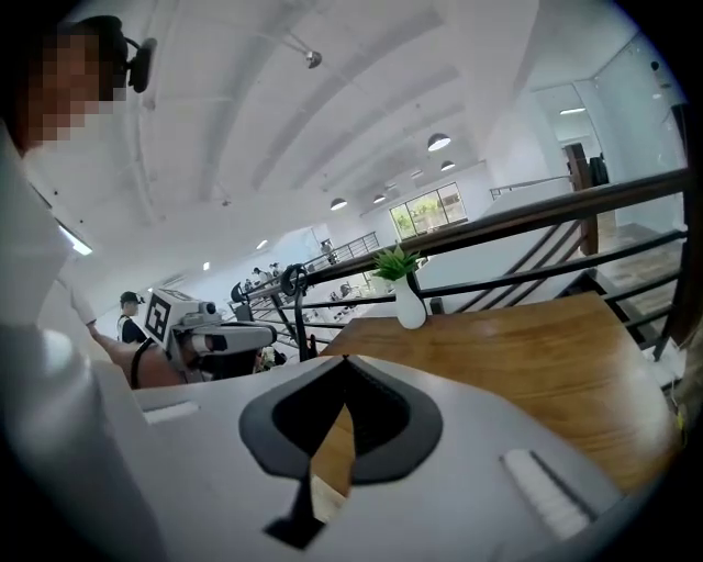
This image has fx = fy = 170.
Operator: depth of pixel (473, 370)
Robot: The picture puts pixel (473, 370) at a depth of 1.0 feet.
Operator: What's the camera's distance to the vase at pixel (411, 308)?
Robot: The range from the camera to the vase at pixel (411, 308) is 1.9 feet.
Operator: camera to pixel (482, 165) distance pls
Robot: In this image, the depth of pixel (482, 165) is roughly 14.4 feet.
Operator: Is pixel (242, 337) less than 0.3 feet out from the lens?
Robot: No.
Operator: the depth at pixel (310, 148)?
Robot: In this image, the depth of pixel (310, 148) is roughly 11.4 feet.
Operator: What's the z-distance of pixel (229, 345) from the camera?
Robot: The estimated depth of pixel (229, 345) from the camera is 0.6 feet.
Operator: Give the depth of pixel (282, 225) relative to the camera.
Robot: The depth of pixel (282, 225) is 16.5 feet.
